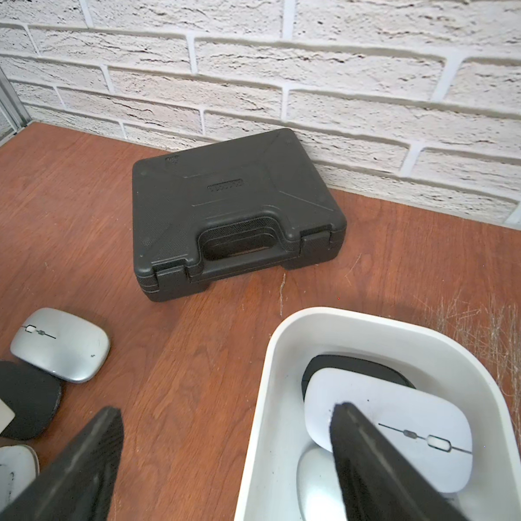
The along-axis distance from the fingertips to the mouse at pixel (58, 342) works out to 17.6 cm.
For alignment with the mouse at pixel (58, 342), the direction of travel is left.
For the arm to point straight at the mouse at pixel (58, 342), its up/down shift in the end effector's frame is 12.9 cm down.
